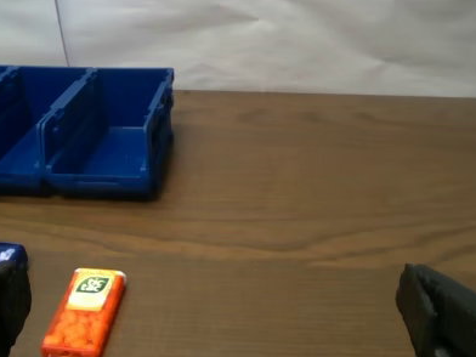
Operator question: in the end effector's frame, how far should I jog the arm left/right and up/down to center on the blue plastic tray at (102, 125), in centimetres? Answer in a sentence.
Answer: The sideways and vertical offset from the gripper's axis to the blue plastic tray at (102, 125) is 14.5 centimetres left and 13.4 centimetres down.
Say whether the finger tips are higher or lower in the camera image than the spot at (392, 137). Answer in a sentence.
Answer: In the camera image, the finger tips appear lower than the spot at (392, 137).
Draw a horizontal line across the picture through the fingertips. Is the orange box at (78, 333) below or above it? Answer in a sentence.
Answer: The orange box at (78, 333) appears below the fingertips in the picture.
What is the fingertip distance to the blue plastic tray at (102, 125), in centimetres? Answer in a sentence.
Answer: The blue plastic tray at (102, 125) sits 40.6 centimetres from the gripper's fingertips.
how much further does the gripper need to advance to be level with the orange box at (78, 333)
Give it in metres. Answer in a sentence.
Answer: Along the tool axis, the orange box at (78, 333) sits beyond the tool tip by 0.087 metres.
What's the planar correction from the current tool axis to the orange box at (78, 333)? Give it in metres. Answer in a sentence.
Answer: The alignment correction needed for the orange box at (78, 333) in the gripper frame is 0.089 metres left and 0.149 metres down.
